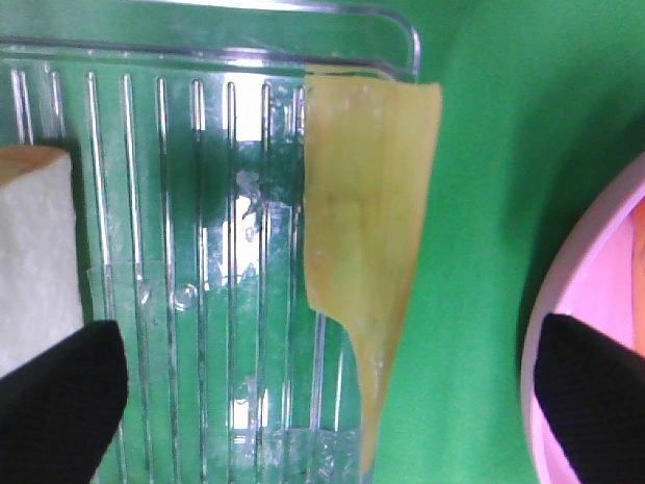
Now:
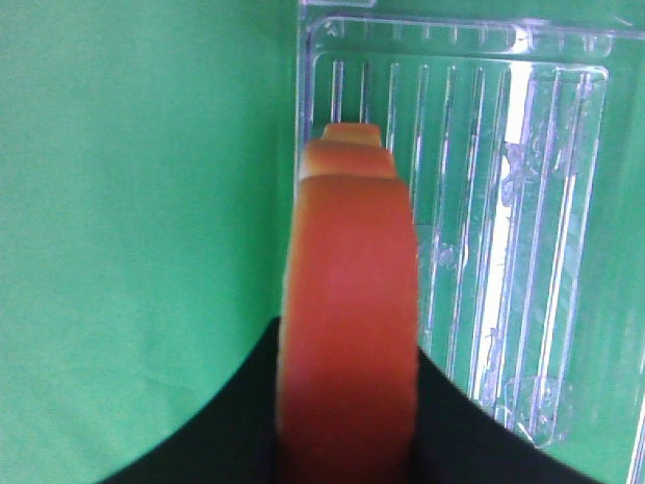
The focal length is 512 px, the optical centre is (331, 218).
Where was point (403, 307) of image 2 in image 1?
moved
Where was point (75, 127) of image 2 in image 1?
out of view
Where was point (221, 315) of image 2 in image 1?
out of view
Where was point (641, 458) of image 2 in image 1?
out of view
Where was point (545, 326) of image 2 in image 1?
[313, 375]
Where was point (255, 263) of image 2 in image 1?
out of view
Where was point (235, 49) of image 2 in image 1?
out of view
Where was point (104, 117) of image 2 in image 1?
out of view
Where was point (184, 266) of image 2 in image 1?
out of view
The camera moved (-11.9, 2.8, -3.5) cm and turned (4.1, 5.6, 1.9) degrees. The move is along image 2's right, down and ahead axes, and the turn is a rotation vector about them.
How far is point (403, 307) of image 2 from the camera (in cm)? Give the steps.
Same point in image 1: it moved, so can't triangulate
Depth: about 7.5 cm
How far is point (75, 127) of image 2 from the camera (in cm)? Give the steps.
Same point in image 1: out of view, so can't triangulate
Depth: about 18.4 cm
